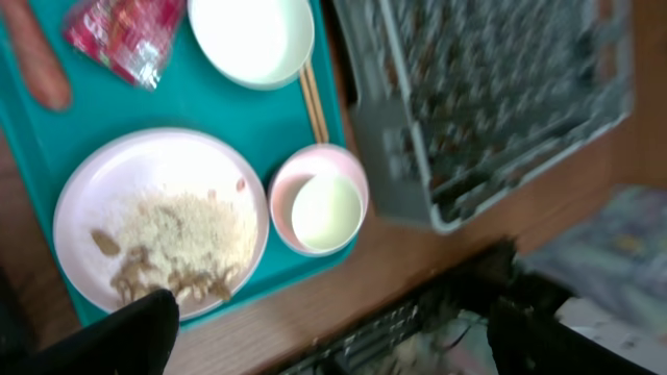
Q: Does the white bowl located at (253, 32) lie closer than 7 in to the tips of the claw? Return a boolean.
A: false
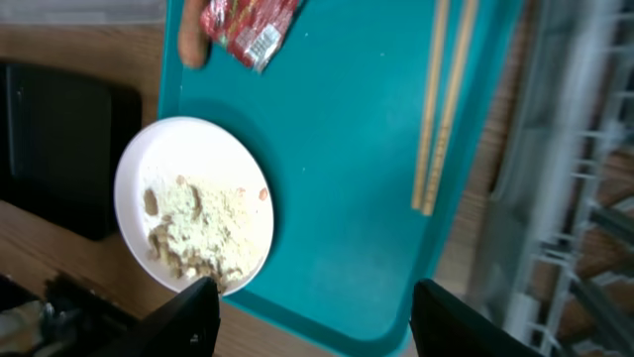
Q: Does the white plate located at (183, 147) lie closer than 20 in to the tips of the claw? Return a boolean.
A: true
